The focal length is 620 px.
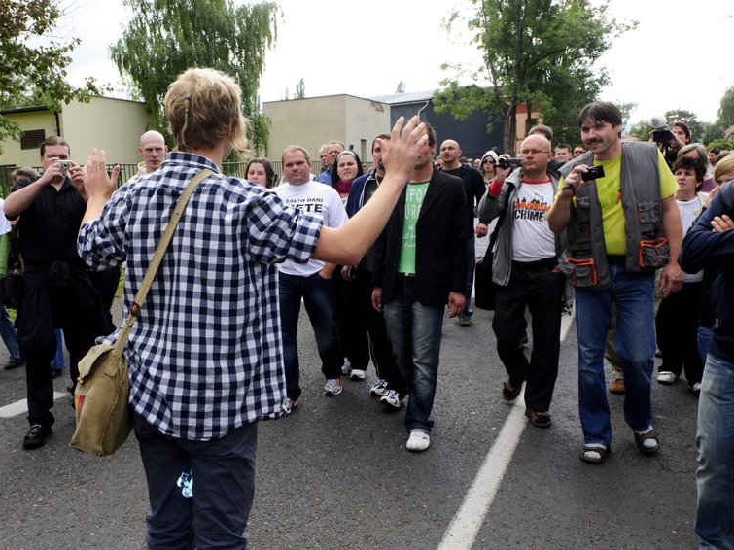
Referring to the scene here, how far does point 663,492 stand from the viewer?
356cm

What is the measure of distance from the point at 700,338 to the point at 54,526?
3.90 m

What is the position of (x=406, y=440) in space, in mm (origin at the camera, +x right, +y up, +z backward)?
(272, -1138, -4262)

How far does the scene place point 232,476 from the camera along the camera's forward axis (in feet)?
6.33

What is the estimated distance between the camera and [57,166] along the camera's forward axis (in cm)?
334

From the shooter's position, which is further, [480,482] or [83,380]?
[480,482]

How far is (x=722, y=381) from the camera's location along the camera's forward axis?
2.61 metres

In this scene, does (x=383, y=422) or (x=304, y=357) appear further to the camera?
(x=304, y=357)

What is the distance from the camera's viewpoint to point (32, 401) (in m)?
4.17

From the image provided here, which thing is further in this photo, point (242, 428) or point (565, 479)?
point (565, 479)

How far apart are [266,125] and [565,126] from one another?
70.7 ft

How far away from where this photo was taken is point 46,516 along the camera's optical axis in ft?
10.6

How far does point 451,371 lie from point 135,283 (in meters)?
4.19

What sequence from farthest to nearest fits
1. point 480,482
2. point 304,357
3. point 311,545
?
point 304,357 > point 480,482 > point 311,545

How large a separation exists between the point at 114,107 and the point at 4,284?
3044cm

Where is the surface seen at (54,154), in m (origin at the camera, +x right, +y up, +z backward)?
(-2.27, 0.88, -4.42)

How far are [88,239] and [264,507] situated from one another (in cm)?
195

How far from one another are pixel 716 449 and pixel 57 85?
14.0 meters

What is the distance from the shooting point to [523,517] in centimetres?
324

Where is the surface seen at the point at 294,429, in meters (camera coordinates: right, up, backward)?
(-0.53, -1.11, -4.45)

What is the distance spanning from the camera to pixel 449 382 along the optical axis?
5451 millimetres

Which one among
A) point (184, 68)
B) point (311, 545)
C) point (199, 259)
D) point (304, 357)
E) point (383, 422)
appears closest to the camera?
point (199, 259)

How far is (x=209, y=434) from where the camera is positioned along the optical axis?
186 centimetres
